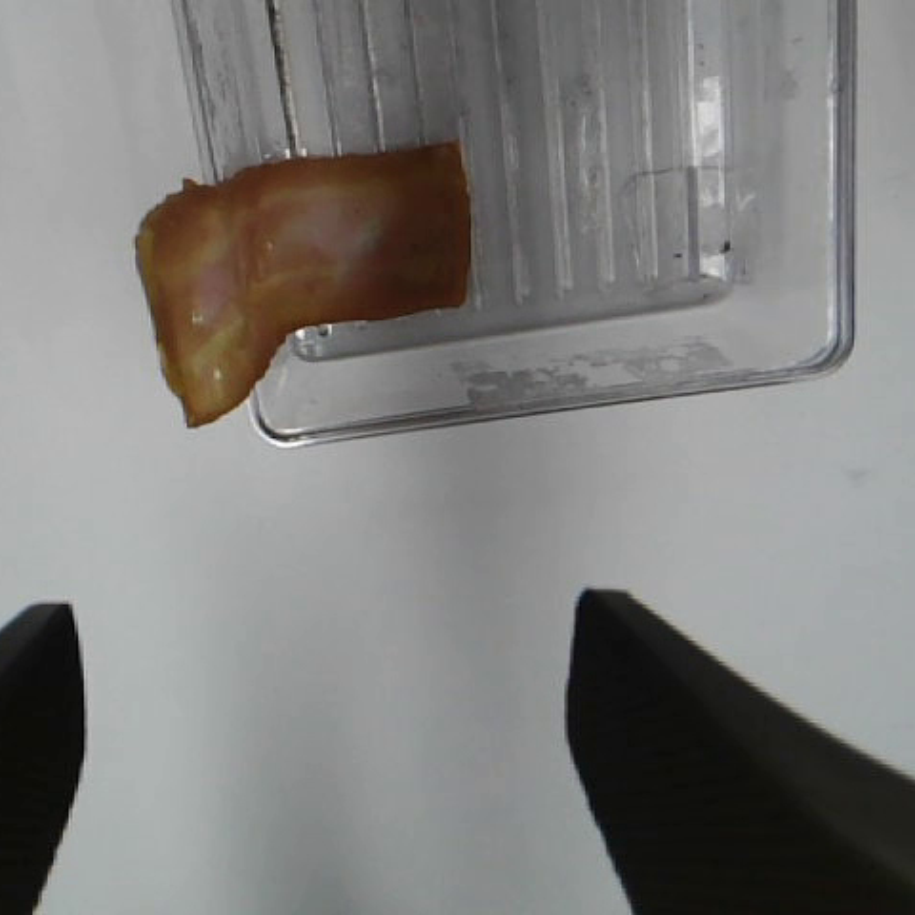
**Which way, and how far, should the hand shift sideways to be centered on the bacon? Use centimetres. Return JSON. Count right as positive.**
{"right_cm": -0.9}

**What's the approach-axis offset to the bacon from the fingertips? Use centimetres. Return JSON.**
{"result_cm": 13.2}

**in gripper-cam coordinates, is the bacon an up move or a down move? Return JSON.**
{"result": "up"}

